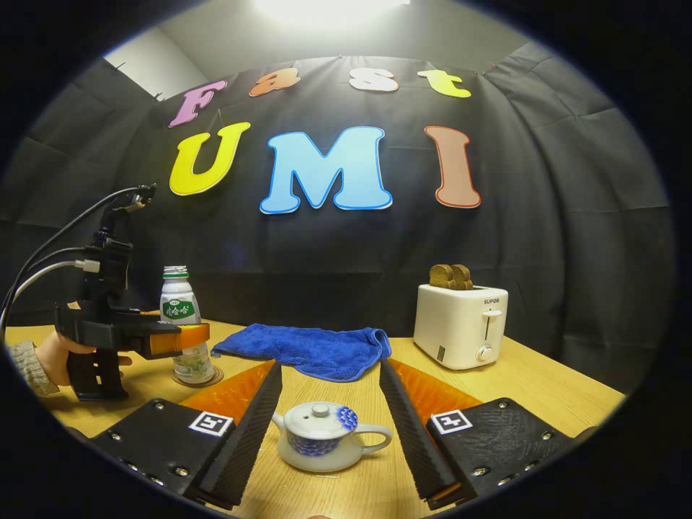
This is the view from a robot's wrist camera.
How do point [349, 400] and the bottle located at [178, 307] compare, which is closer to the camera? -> the bottle located at [178, 307]
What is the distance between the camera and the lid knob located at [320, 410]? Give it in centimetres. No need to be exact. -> 14 cm
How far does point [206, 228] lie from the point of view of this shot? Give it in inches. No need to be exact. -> 25 in
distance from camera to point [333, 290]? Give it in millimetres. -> 624 mm
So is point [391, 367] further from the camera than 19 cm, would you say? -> no
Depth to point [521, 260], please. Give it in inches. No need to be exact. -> 23 in
